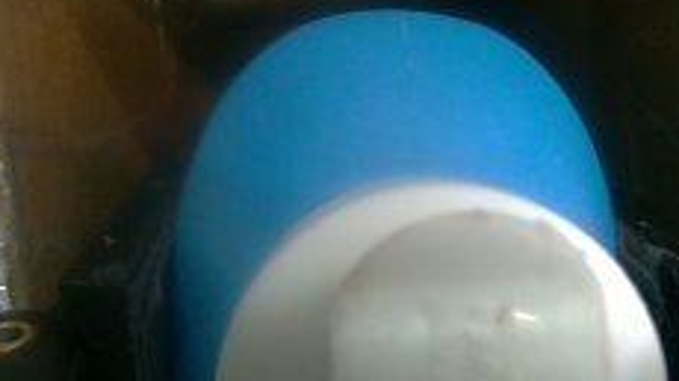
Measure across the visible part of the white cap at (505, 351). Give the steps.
Real size ≈ 4.2 cm
Endpoints: (222, 351), (659, 351)
Apparent size = 659 − 222 = 437 px
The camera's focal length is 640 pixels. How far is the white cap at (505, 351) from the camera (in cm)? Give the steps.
Depth = focal length × real size / apparent size = 640 × 4.2 / 437 = 6.2 cm
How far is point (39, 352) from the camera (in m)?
0.068
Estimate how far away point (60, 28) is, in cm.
10.5
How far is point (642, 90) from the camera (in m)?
0.092
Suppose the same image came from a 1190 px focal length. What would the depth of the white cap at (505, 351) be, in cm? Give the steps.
Depth = focal length × real size / apparent size = 1190 × 4.2 / 437 = 11.4 cm
